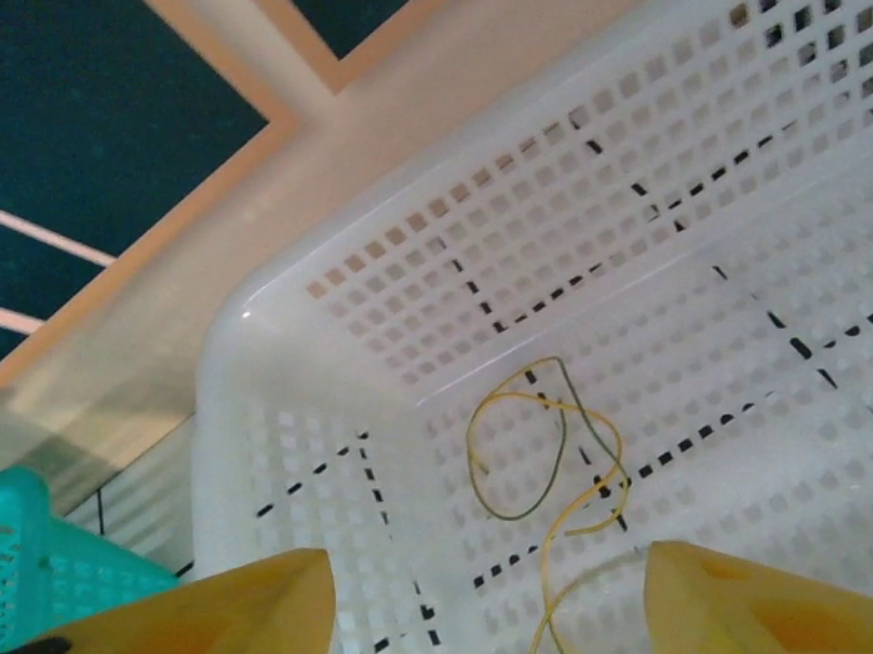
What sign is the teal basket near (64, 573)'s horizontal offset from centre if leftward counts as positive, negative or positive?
positive
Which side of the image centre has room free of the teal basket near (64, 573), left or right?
right
